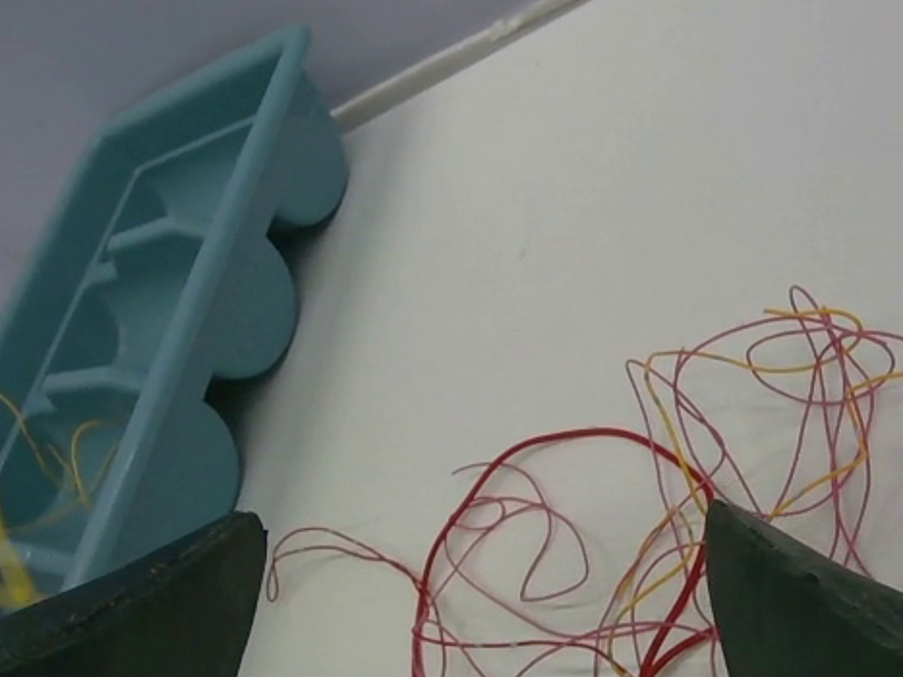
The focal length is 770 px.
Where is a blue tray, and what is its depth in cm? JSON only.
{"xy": [153, 294], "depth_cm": 61.8}
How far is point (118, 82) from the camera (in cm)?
63.1
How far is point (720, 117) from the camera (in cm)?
39.1
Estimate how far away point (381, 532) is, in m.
0.403
